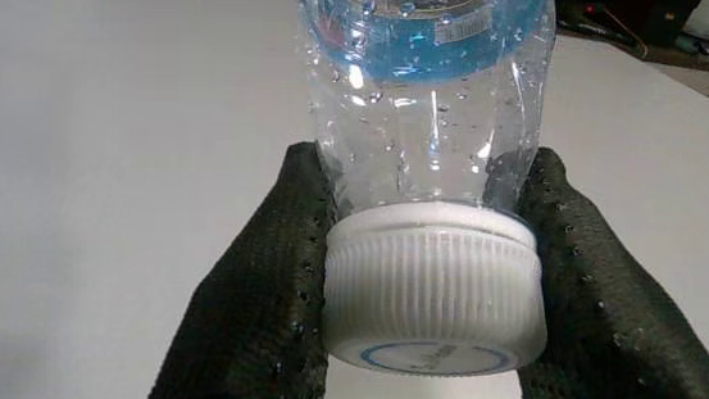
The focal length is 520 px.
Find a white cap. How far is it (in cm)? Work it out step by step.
Position in the image: (433, 290)
Edge pixels: (325, 289), (541, 289)
Size in the image = 541 - 325 = 216 px
Actual size ≈ 2.8 cm
Depth = focal length × actual size / size in the image = 520 × 2.8 / 216 = 6.7 cm
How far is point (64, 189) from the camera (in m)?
0.234
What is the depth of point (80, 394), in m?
0.161
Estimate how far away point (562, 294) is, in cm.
6.7
